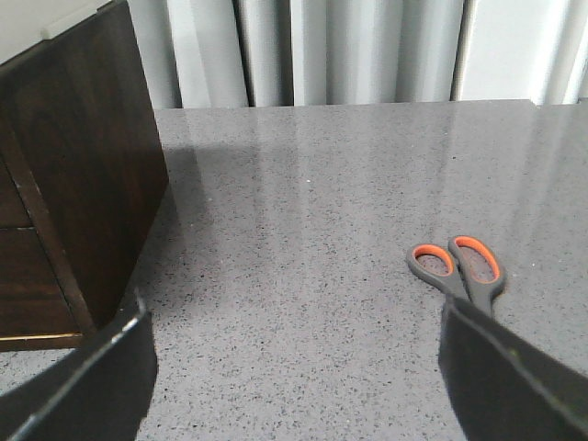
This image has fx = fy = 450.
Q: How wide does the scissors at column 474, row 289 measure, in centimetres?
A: 7.9
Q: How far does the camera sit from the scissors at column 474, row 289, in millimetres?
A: 368
